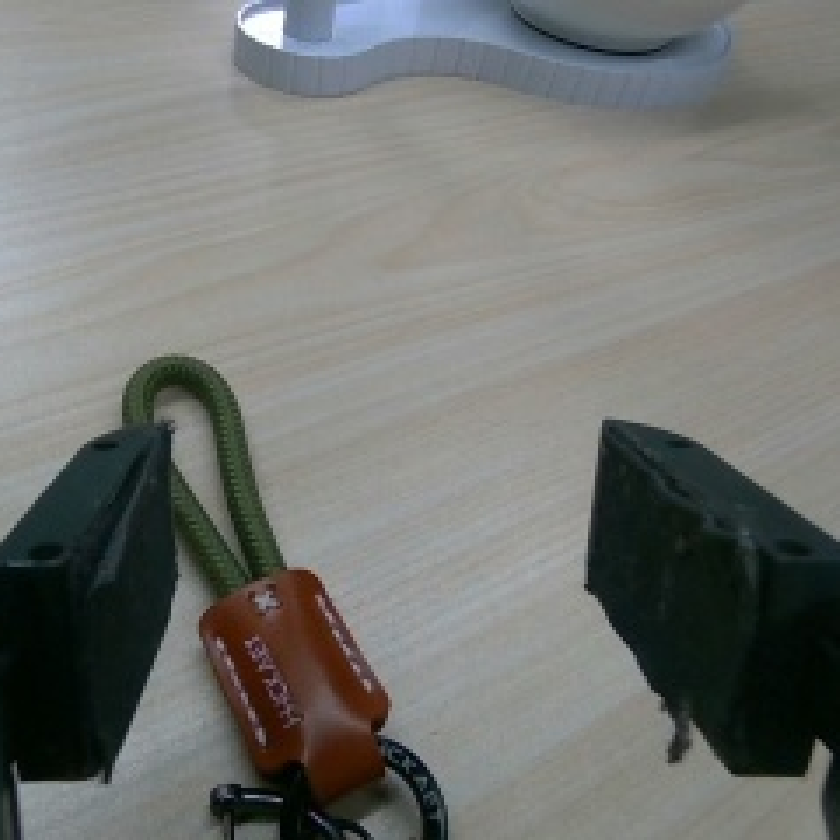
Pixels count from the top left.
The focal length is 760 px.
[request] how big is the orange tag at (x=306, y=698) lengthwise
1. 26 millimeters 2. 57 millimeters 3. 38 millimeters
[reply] 3.
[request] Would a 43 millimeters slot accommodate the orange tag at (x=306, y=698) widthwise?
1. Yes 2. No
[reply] 1.
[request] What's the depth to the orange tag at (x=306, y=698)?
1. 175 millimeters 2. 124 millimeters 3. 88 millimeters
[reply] 2.
